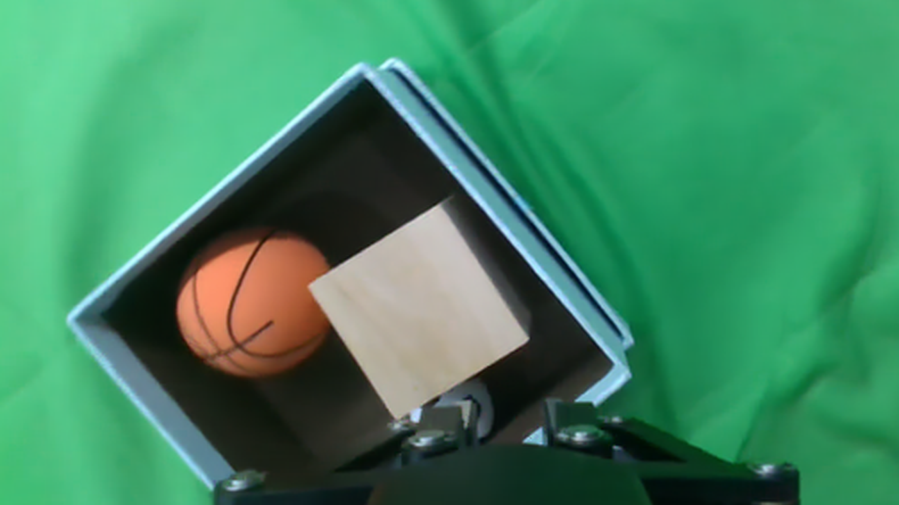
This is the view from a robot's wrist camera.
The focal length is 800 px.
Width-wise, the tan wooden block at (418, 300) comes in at 6.2 cm.
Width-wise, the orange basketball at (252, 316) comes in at 5.2 cm.
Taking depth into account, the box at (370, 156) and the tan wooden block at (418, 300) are 8.6 cm apart.
